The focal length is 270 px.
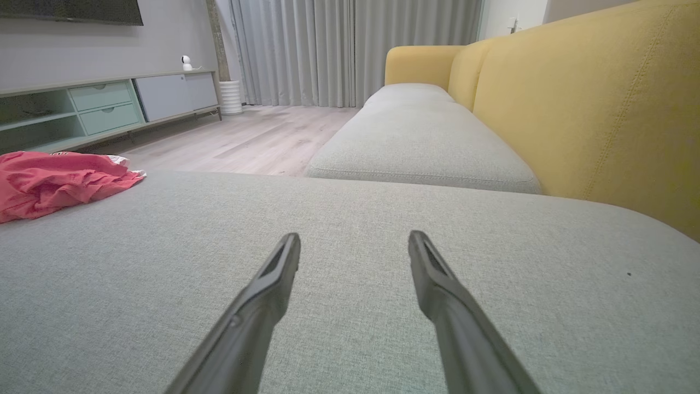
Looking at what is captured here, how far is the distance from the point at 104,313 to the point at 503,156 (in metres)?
0.751

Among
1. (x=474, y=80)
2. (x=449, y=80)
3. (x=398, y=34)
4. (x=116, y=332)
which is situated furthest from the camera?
(x=398, y=34)

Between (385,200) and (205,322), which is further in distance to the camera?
(385,200)

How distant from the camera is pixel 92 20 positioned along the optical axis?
5.920 ft

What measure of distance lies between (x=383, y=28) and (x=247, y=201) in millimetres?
3596

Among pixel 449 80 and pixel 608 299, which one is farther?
pixel 449 80

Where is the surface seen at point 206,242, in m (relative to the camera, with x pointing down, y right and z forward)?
(0.025, -0.155, 0.289)

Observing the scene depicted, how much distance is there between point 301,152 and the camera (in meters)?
1.883

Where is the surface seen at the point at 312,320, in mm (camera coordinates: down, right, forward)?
(78, -29, 205)

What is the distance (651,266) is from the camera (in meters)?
0.260

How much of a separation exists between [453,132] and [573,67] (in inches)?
11.56

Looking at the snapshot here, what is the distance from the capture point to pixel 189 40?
108.32 inches

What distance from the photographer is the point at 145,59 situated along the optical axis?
7.649ft

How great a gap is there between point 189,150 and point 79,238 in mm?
1934

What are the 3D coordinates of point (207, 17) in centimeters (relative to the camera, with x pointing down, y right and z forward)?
(-226.2, -160.5, 293.6)

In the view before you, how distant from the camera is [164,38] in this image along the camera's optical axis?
97.60 inches

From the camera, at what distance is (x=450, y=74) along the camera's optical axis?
2374mm

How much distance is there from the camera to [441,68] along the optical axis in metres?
2.443

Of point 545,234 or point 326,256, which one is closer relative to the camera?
point 326,256

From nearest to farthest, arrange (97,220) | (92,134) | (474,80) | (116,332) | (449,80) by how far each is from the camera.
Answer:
(116,332) < (97,220) < (474,80) < (92,134) < (449,80)

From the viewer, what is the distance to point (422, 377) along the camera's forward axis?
17.2cm

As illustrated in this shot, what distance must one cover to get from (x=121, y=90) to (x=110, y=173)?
6.672ft

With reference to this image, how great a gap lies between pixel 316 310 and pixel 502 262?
18.3 cm
